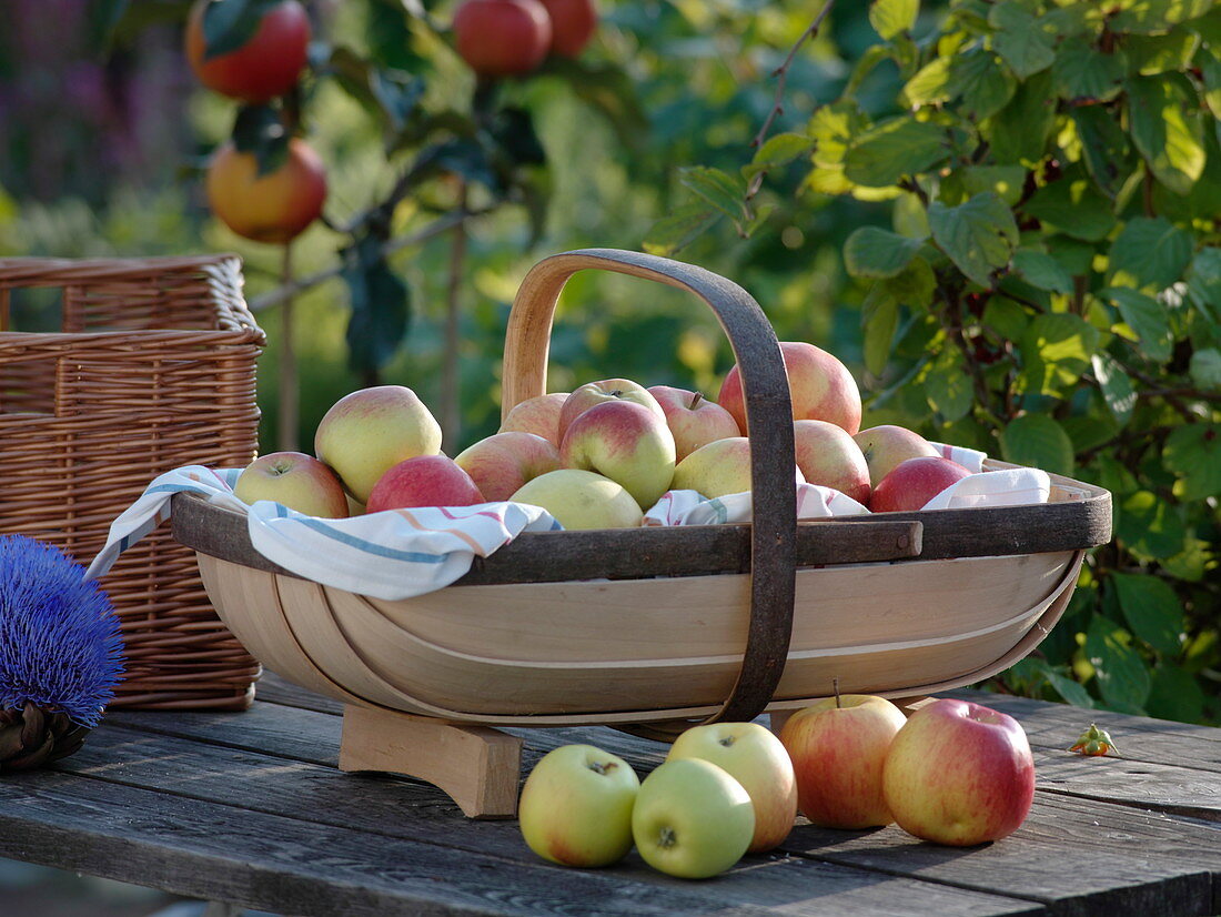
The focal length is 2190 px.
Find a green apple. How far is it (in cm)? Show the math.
Pixel: (582, 500)
Opposite edges: (522, 486), (644, 514)
Apparent size = √((644 - 522)² + (514 - 486)²) = 125 px
Physical size ≈ 6.5 cm
Depth = focal length · physical size / apparent size = 2190 · 6.5 / 125 = 113.9 cm
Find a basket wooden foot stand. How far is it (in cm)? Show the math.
Pixel: (437, 756)
Opposite edges: (344, 726), (515, 783)
Apparent size = √((515 - 344)² + (783 - 726)²) = 180 px
Physical size ≈ 9.7 cm
Depth = focal length · physical size / apparent size = 2190 · 9.7 / 180 = 118.0 cm
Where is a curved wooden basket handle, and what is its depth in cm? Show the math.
Pixel: (759, 435)
Opposite edges: (602, 248), (781, 673)
Apparent size = √((781 - 602)² + (673 - 248)²) = 461 px
Physical size ≈ 23.6 cm
Depth = focal length · physical size / apparent size = 2190 · 23.6 / 461 = 112.1 cm
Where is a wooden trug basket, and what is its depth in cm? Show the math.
Pixel: (656, 594)
Opposite edges: (245, 645), (1102, 542)
Apparent size = √((1102 - 245)² + (645 - 542)²) = 863 px
Physical size ≈ 44.7 cm
Depth = focal length · physical size / apparent size = 2190 · 44.7 / 863 = 113.4 cm
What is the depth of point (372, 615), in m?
1.087
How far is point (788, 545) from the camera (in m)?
1.100
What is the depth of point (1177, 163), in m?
1.597
